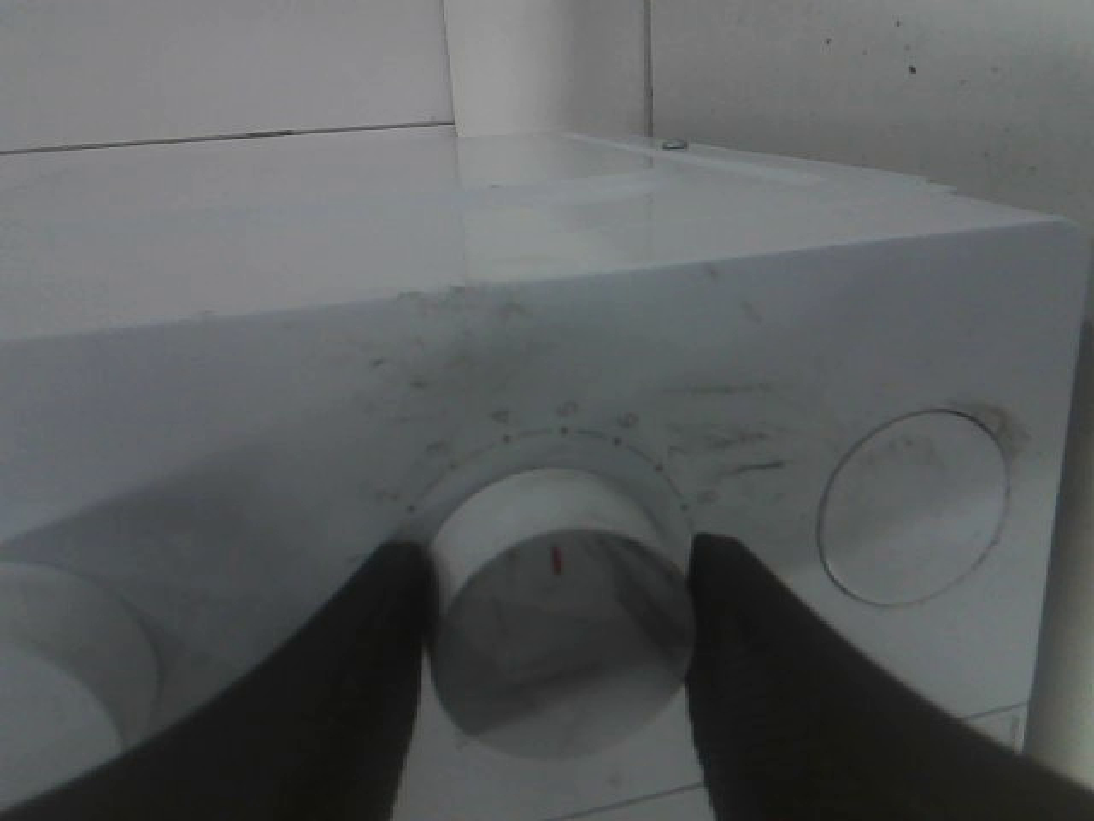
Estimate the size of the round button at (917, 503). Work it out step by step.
Real size ≈ 3.5 cm
Endpoints: (837, 584), (989, 432)
Apparent size = √((989 − 837)² + (584 − 432)²) = 215 px
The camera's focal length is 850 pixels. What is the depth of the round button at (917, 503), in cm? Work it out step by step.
Distance = focal length × real size / apparent size = 850 × 3.5 / 215 = 13.8 cm
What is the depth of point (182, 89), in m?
0.727
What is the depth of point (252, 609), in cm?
12.2
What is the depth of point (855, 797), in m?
0.063
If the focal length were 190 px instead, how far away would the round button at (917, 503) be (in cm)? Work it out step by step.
Distance = focal length × real size / apparent size = 190 × 3.5 / 215 = 3.1 cm
